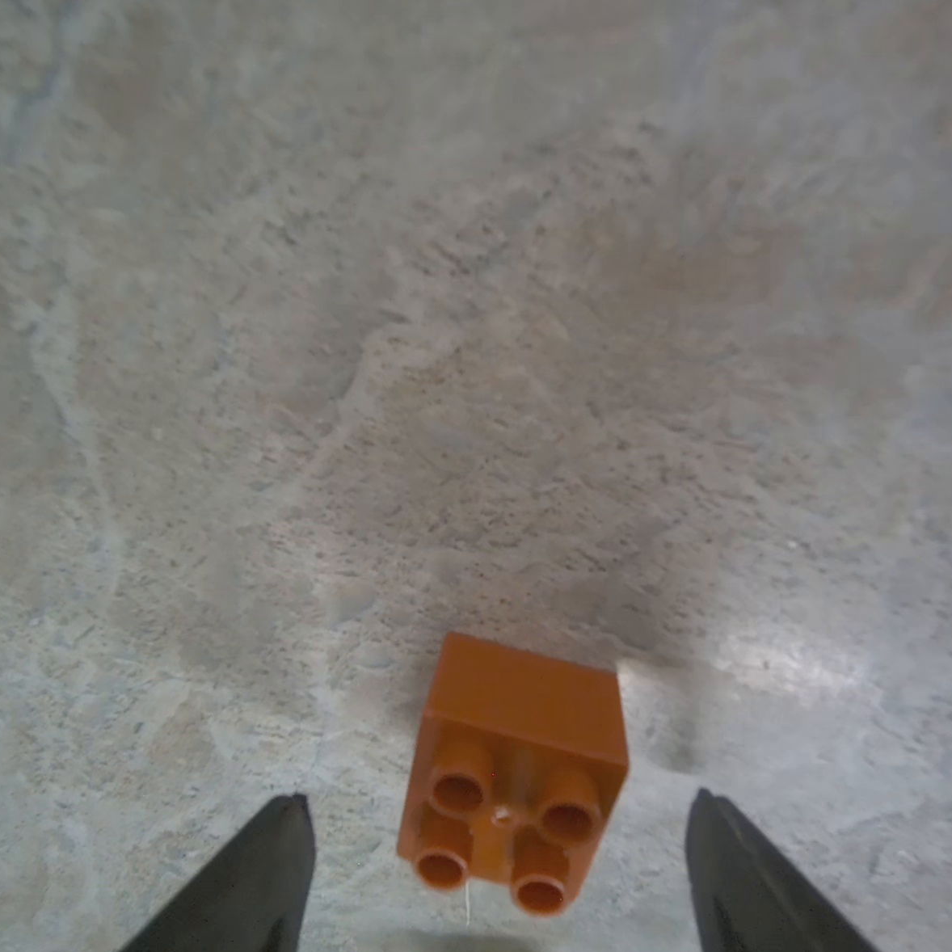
**Question:** Distance, please: fingertips to the brown square plastic brick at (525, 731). [cm] Tell me briefly.
**Answer:** approx 2.6cm

